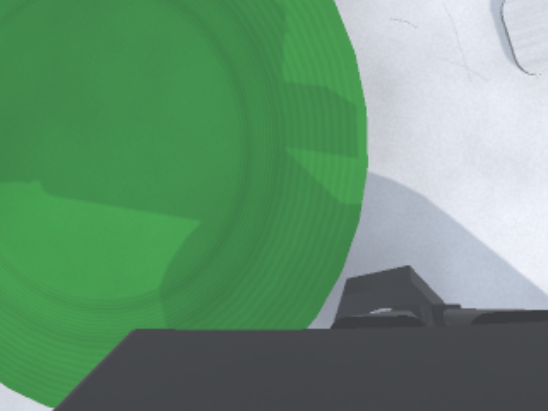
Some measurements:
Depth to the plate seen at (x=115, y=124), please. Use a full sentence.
From where the picture was taken, the plate seen at (x=115, y=124) is about 18.4 cm away.
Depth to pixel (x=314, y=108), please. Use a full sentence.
From where the picture was taken, pixel (x=314, y=108) is about 16.4 cm away.
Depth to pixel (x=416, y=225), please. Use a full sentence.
From where the picture was taken, pixel (x=416, y=225) is about 17.7 cm away.
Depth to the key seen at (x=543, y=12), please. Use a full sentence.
From where the picture was taken, the key seen at (x=543, y=12) is about 15.8 cm away.
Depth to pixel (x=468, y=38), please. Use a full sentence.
From where the picture was taken, pixel (x=468, y=38) is about 16.6 cm away.
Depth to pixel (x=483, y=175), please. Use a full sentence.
From where the picture was taken, pixel (x=483, y=175) is about 17.1 cm away.
